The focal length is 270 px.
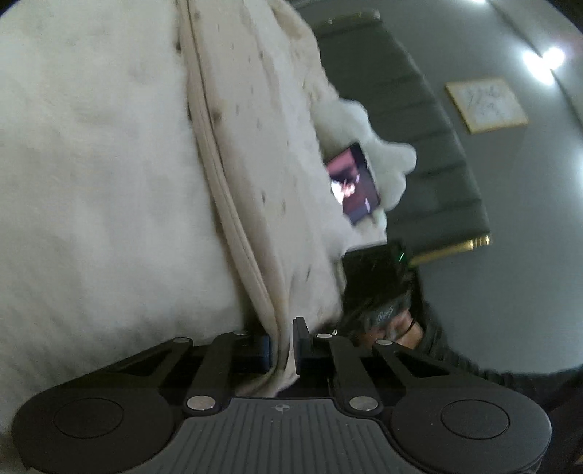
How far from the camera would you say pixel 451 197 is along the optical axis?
3.742ft

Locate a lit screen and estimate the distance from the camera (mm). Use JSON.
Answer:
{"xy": [353, 182], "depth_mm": 742}

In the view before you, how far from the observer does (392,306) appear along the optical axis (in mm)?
335

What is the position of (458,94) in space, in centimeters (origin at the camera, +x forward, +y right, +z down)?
(115.3, 103.5, -97.6)

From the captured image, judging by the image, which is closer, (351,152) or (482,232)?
(351,152)

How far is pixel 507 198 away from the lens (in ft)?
3.495

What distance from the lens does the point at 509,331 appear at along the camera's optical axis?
3.420 feet

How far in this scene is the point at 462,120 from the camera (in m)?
1.153

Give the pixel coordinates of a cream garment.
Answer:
(270, 175)

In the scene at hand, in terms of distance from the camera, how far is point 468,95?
1129 millimetres

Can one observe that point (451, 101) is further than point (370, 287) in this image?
Yes

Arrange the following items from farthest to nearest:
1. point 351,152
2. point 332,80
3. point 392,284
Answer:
point 332,80
point 351,152
point 392,284

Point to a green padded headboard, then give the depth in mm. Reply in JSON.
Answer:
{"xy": [419, 120], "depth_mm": 1170}

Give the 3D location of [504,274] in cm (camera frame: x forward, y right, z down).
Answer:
(106.6, 112.5, 7.3)

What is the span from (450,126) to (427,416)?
1.545m

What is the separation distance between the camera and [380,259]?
38.4 cm

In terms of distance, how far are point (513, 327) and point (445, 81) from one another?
57.08 inches

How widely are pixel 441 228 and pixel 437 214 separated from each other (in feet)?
0.224

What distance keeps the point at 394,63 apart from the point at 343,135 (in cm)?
101.3

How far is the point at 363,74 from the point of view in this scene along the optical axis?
4.144ft
